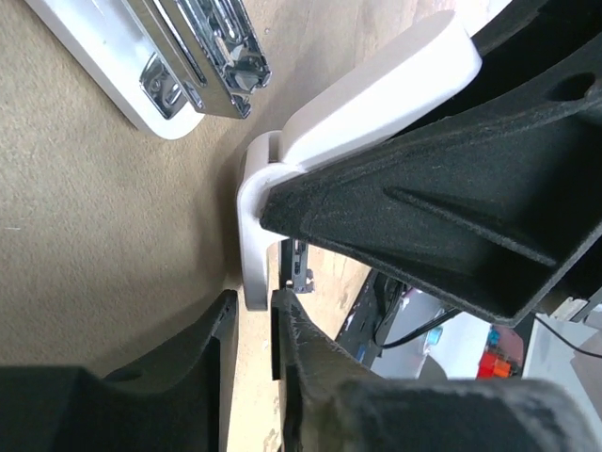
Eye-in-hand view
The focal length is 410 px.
<question>Point (x=38, y=54) vs point (x=222, y=185): is the first one farther from the camera?</question>
<answer>no</answer>
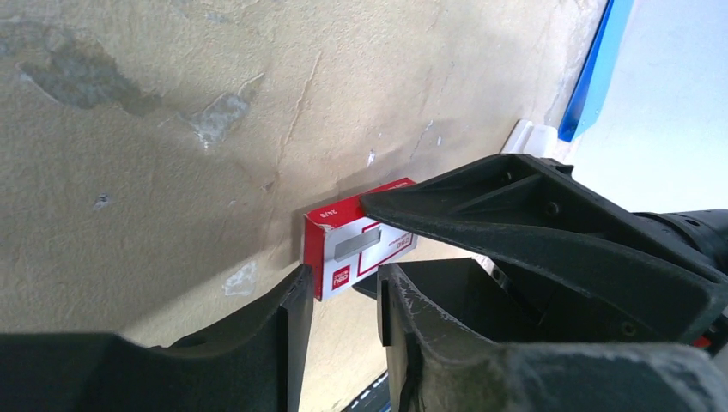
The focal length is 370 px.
<question>Point (x=407, y=73) vs point (x=561, y=137): is the first one farther from the camera?</question>
<answer>no</answer>
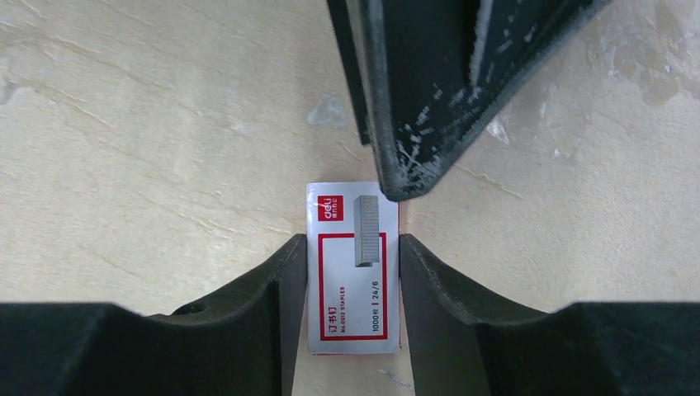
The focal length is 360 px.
<question>Point (x=669, y=181) vs point (x=443, y=24): is the first one farther from the camera?</question>
<answer>yes</answer>
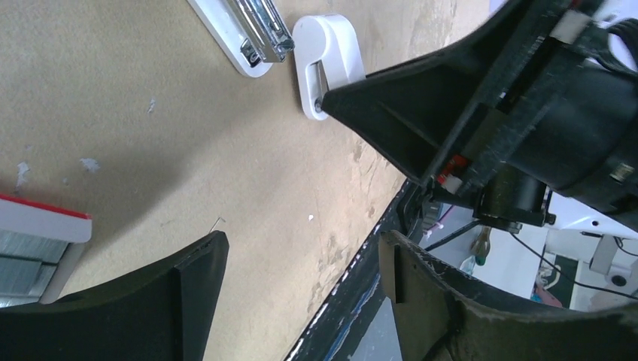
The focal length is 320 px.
<question>Point (x=602, y=190) vs point (x=183, y=169): is the first one farther from the camera?</question>
<answer>no</answer>
